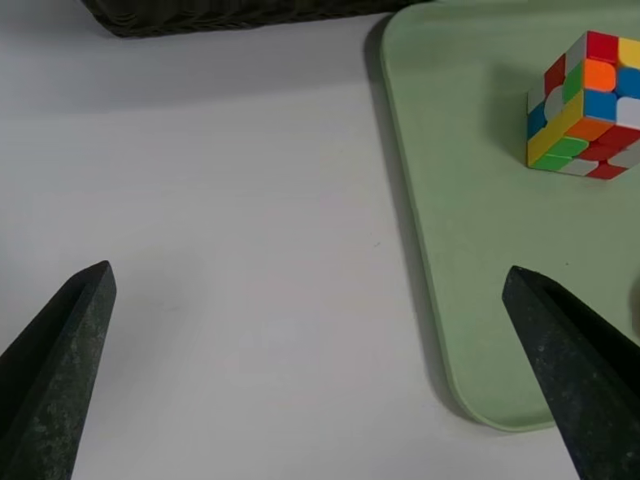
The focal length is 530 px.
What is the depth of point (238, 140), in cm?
31.5
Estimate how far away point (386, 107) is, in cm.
32.8
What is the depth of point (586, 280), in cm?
31.1
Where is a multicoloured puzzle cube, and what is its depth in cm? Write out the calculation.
Location: (605, 98)
Edges: (595, 177), (615, 37)
Apparent span = √((615 − 595)² + (177 − 37)²) = 141 px
True span ≈ 7.8 cm
Depth = focal length × true span ÷ apparent span = 530 × 7.8 ÷ 141 = 29.3 cm
